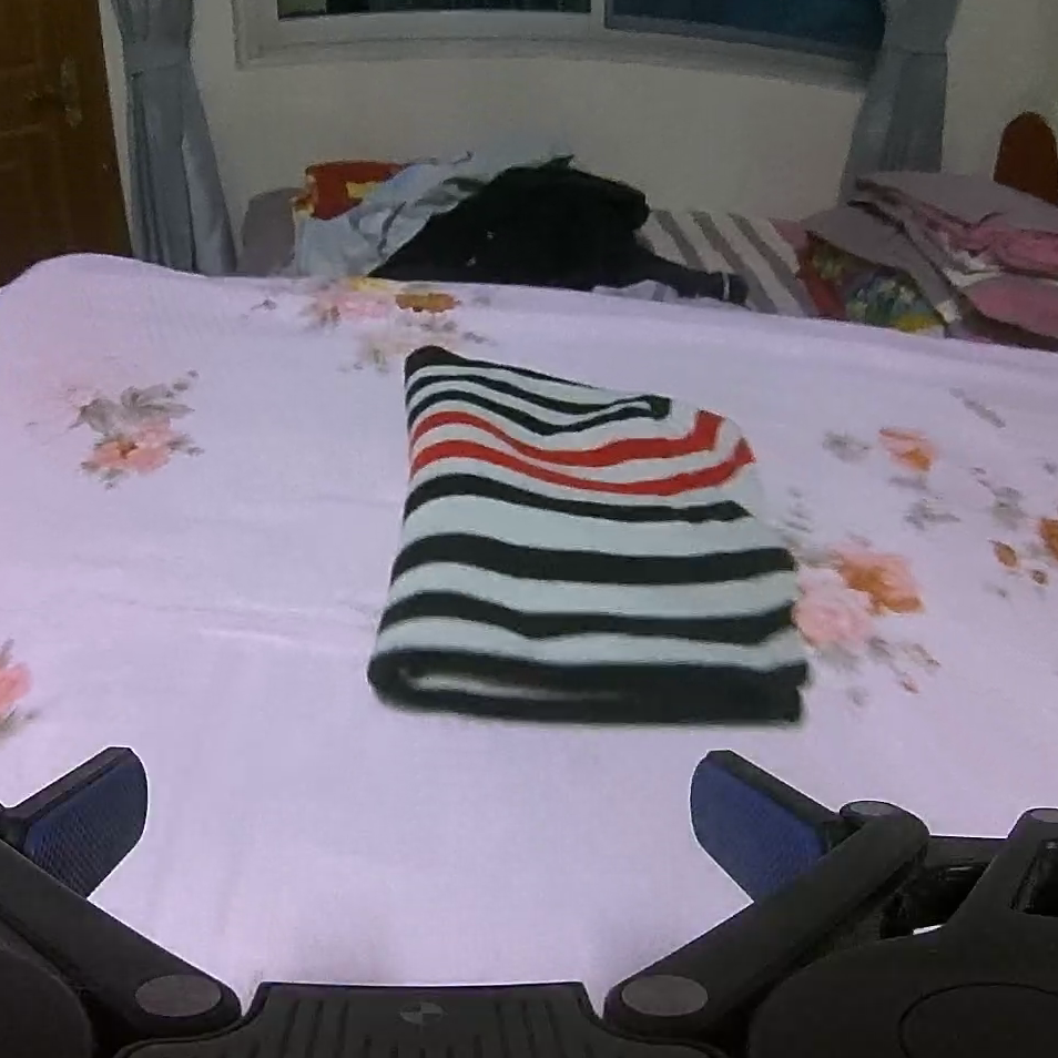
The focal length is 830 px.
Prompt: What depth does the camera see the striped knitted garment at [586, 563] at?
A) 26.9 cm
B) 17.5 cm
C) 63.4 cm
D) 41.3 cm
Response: D

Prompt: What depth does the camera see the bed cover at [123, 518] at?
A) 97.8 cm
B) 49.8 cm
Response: B

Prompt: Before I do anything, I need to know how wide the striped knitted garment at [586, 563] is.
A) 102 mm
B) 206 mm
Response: B

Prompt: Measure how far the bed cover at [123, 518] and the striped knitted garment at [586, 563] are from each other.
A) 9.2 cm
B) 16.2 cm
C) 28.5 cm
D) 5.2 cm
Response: C

